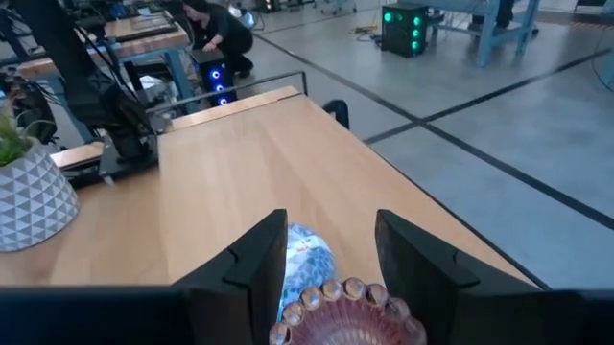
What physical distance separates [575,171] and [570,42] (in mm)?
2444

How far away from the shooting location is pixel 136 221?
47.4 centimetres

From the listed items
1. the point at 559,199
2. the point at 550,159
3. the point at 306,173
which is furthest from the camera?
the point at 550,159

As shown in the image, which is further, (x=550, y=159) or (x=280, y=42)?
(x=280, y=42)

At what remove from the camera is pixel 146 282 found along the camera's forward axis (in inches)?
15.06

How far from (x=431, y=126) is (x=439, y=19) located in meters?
1.929

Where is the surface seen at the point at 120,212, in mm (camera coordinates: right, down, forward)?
(-296, 64, 495)

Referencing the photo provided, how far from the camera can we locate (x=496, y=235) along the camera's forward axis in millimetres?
1459

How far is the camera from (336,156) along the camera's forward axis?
30.0 centimetres

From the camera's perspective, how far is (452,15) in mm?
3570

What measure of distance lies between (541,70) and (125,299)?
367.4 cm

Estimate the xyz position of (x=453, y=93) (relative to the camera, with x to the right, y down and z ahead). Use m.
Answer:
(1.256, -0.675, 2.672)

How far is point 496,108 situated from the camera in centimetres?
238.6

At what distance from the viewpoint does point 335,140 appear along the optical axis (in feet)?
1.066

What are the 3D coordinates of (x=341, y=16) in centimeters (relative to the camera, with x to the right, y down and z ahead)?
(57.6, -259.8, 521.5)

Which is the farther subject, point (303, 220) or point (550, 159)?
point (550, 159)

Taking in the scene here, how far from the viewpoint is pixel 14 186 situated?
415 millimetres

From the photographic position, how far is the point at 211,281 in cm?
6.0

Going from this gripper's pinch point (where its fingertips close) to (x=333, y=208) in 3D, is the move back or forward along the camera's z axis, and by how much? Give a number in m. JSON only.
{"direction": "forward", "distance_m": 0.134}

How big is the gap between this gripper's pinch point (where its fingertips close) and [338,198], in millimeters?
144

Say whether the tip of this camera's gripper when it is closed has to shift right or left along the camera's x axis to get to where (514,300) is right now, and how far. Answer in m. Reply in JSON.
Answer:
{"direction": "right", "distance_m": 0.021}

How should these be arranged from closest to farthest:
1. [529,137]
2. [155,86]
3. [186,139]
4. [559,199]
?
[186,139]
[559,199]
[529,137]
[155,86]

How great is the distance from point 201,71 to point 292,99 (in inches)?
92.64

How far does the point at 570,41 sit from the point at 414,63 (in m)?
1.697

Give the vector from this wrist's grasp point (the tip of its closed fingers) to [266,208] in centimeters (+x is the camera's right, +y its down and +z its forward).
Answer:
(-4.3, 1.0, 14.2)

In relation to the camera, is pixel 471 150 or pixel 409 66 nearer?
pixel 471 150

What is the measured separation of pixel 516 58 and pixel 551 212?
2.251 metres
